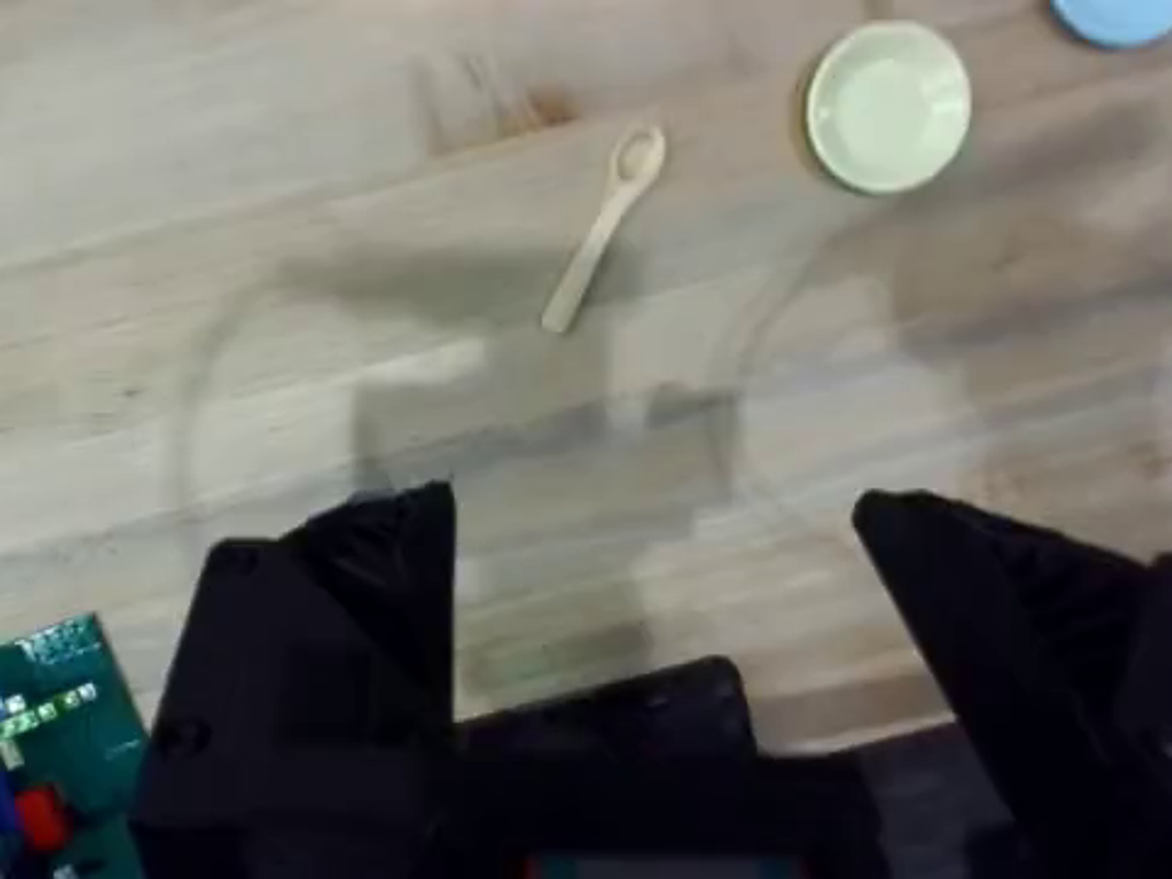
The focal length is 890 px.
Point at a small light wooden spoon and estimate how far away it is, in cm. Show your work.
Pixel: (640, 150)
Opposite edges: (553, 330), (654, 127)
Span in the image = sqrt((654 - 553)^2 + (330 - 127)^2) = 227 px
Physical span: about 11.1 cm
Distance from the camera = focal length * physical span / span in the image = 890 * 11.1 / 227 = 43.5 cm
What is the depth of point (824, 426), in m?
0.46
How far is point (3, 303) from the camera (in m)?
0.44
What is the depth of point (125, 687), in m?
0.47
